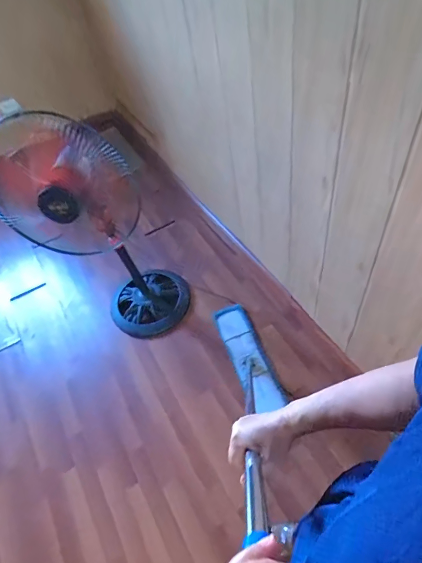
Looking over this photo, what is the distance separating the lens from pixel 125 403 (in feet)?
4.558

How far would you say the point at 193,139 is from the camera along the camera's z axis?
1.786m

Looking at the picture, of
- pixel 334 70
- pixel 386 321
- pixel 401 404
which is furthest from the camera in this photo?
pixel 386 321

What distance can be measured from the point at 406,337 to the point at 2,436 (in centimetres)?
149.0

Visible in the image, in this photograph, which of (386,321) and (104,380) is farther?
(104,380)

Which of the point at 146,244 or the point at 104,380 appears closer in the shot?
the point at 104,380

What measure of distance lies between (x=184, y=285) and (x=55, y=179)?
0.715 m

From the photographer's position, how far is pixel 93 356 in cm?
154.8

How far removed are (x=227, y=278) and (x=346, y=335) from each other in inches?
26.94

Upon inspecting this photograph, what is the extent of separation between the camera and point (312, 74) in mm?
885

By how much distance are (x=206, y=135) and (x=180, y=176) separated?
1.261 feet

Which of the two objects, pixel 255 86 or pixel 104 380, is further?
pixel 104 380

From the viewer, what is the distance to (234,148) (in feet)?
5.223

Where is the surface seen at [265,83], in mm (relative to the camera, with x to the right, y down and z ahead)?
(174, -599, 1174)

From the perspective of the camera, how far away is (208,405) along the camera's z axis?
1346 millimetres

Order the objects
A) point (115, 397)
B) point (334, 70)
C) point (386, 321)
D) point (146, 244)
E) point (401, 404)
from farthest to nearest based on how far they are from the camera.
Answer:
point (146, 244) > point (115, 397) > point (386, 321) > point (334, 70) > point (401, 404)

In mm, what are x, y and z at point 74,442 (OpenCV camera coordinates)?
(-524, 623, 1329)

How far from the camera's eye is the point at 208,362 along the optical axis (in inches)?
58.15

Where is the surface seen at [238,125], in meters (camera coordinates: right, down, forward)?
(0.114, -0.594, 1.469)

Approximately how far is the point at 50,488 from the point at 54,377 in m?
0.452

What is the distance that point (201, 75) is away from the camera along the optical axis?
1419mm

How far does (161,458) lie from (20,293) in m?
1.131

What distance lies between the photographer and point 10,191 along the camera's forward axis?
1.210 metres
